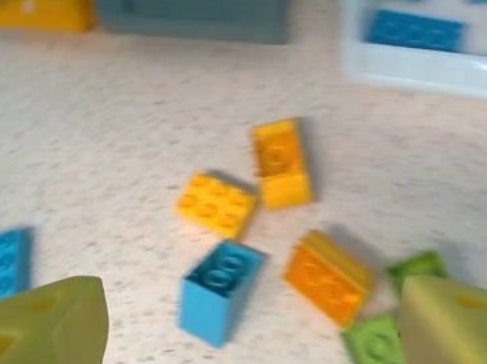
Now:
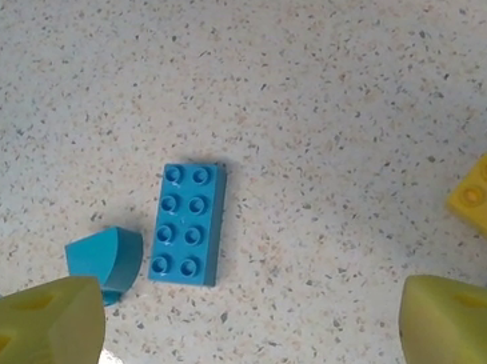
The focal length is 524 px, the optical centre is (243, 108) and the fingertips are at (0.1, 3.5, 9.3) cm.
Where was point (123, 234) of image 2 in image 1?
out of view
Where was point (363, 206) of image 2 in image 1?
[129, 232]
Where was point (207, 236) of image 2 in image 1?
[14, 283]
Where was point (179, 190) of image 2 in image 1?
out of view
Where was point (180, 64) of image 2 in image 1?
out of view
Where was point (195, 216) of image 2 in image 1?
[3, 270]
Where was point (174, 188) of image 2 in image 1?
out of view
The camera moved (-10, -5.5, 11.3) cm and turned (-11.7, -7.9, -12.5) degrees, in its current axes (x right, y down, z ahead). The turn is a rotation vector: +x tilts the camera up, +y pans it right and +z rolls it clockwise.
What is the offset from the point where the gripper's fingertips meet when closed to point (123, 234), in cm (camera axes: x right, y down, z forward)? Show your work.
Same point in image 1: out of view, so can't triangulate
Depth ~ 28.1 cm
Right of the camera = (x - centre x) * depth / focal length = (123 - 243) * 28.1 / 524 = -6.4 cm
Down from the camera = (y - centre y) * depth / focal length = (234 - 108) * 28.1 / 524 = 6.8 cm
Offset = (right, down, depth) - fingertips = (-6.4, 6.8, 28.1) - (0.1, 3.5, 9.3) = (-6.5, 3.3, 18.8) cm
Is that point where the fingertips would close? no
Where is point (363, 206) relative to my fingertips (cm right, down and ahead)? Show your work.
Same point in image 1: (129, 232)
Lens distortion: small
With the camera's turn undone = (129, 232) rotated by (11.7, 7.9, 12.5) degrees = (193, 103)
Disparity in x = 193 - 363 = -170 px
Pixels from centre = 193 - 243 = -50 px
Depth = (focal length * move right - pixels from centre * move ahead) / disparity = (524 * (-10) - (-50) * 11.3) / (-170) = (-5240 - (-565)) / (-170) = -4675 / (-170) = 27.5 cm
Right of the camera = (x - centre x) * depth / focal length = (363 - 243) * 27.5 / 524 = 6.3 cm
Down from the camera = (y - centre y) * depth / focal length = (206 - 108) * 27.5 / 524 = 5.1 cm
Offset = (right, down, depth) - fingertips = (6.3, 5.1, 27.5) - (0.1, 3.5, 9.3) = (6.2, 1.6, 18.2) cm
Is that point where the fingertips would close? no
